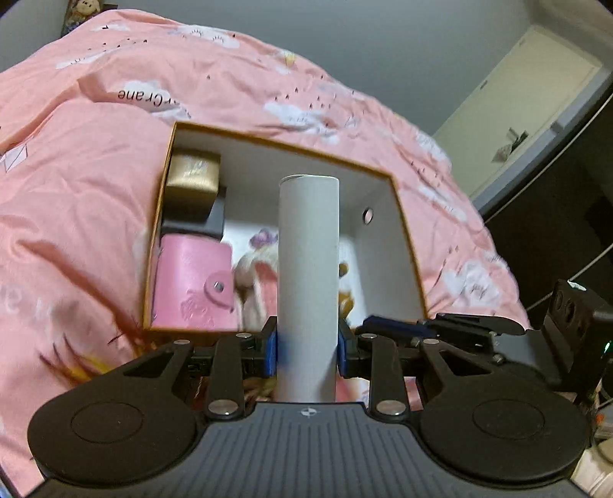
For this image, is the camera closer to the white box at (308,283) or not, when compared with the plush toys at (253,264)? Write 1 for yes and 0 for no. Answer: 1
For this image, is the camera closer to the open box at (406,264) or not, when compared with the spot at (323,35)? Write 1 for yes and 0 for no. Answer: 1
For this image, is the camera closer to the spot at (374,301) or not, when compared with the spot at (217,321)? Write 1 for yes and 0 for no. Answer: 0
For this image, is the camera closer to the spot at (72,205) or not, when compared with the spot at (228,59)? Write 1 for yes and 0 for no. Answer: 1
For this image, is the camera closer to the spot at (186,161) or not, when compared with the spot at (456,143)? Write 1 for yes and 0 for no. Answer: 1
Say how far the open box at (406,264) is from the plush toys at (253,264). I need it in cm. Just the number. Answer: 19.5
